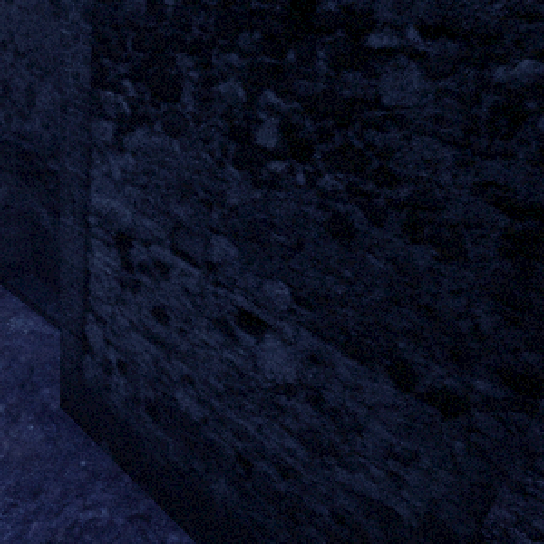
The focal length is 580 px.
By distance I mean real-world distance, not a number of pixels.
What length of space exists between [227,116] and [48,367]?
453cm

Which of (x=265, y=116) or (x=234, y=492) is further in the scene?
(x=234, y=492)

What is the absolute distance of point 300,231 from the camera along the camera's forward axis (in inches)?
139

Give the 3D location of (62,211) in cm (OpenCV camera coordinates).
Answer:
(-196, -56, 512)

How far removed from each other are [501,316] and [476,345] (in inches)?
8.1

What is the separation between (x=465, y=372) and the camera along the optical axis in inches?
124

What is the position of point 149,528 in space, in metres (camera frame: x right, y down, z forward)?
(-1.12, 2.28, 5.21)

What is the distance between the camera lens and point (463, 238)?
2.95 meters

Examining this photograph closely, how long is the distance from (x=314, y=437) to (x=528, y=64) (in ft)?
8.18

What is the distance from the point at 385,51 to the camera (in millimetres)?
2894

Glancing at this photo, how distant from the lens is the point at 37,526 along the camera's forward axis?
4962mm

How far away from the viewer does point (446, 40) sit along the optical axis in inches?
107

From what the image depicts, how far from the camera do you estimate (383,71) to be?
2931mm

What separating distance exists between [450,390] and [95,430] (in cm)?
391

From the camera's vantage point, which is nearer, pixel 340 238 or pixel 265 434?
pixel 340 238

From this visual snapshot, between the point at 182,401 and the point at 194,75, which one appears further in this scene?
the point at 182,401

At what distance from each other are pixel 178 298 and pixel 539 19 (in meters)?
2.89

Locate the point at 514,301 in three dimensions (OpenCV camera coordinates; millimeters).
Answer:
(1072, 125, 2901)

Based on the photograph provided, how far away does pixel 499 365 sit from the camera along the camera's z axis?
3.04 meters

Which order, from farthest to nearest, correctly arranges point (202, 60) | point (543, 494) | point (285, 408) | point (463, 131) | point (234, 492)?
point (234, 492) > point (285, 408) > point (202, 60) > point (463, 131) > point (543, 494)

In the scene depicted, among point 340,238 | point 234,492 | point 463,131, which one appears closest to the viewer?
point 463,131

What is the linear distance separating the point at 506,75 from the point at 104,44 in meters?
2.83

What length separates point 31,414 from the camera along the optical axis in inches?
239
